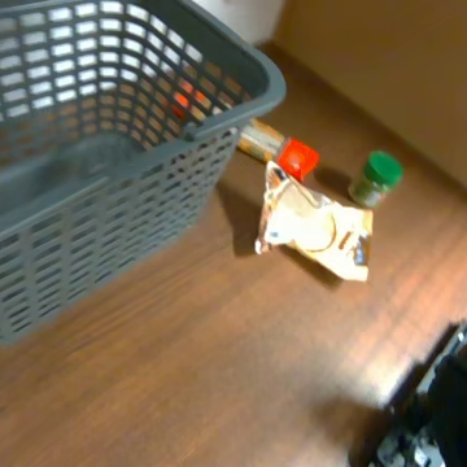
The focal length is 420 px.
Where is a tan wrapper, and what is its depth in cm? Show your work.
Pixel: (306, 222)
Endpoints: (263, 207), (369, 239)
Span in the image = √((369 - 263)² + (239 - 207)²) = 111 px
Physical span ≈ 18.8 cm
Distance = focal length × physical span / span in the image = 420 × 18.8 / 111 = 71.1 cm
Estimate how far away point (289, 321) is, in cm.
61.3
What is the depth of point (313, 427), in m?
0.530
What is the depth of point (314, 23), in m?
1.008
